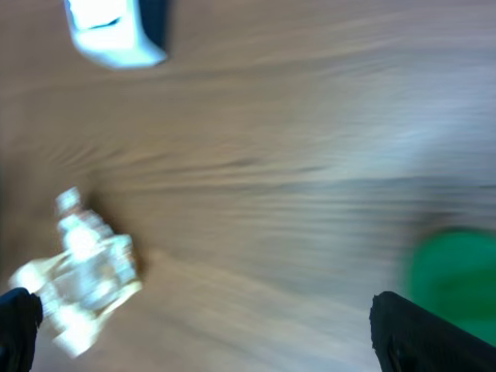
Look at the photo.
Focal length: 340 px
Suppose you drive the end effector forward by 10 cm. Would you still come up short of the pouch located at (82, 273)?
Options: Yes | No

Yes

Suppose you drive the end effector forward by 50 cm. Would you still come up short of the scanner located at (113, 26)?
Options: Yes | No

No

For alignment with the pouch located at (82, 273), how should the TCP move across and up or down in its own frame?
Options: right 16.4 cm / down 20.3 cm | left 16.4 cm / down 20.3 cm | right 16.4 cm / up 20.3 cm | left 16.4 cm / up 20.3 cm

left 16.4 cm / down 20.3 cm

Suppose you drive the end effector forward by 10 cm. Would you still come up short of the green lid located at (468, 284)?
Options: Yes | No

No

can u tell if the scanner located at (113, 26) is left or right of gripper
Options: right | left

left

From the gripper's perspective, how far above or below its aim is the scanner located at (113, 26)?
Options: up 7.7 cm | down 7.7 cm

up 7.7 cm

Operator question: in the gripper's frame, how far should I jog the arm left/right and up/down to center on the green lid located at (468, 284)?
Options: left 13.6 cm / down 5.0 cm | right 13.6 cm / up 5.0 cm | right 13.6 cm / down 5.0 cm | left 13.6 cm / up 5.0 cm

right 13.6 cm / down 5.0 cm

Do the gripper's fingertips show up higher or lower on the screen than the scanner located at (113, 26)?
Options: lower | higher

lower

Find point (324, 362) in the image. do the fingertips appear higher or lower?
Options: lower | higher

higher

